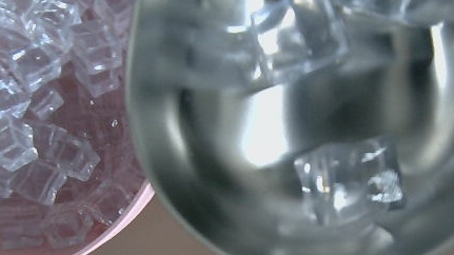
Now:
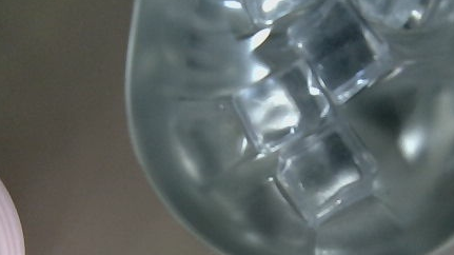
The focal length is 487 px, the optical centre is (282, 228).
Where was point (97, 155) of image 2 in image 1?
hidden
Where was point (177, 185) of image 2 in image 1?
moved
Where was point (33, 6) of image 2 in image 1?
out of view
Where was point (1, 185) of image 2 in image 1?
hidden
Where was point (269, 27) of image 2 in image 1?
out of view
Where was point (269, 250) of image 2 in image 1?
moved
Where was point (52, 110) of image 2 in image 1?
hidden
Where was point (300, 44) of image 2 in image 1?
out of view
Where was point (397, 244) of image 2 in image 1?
moved
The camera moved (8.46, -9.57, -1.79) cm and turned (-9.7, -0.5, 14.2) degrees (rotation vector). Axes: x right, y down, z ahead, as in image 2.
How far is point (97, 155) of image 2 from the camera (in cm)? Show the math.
Same point in image 1: hidden, so can't triangulate
Estimated depth ≈ 33.8 cm
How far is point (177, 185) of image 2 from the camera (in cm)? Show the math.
Same point in image 1: it moved, so can't triangulate
Estimated depth ≈ 13.6 cm
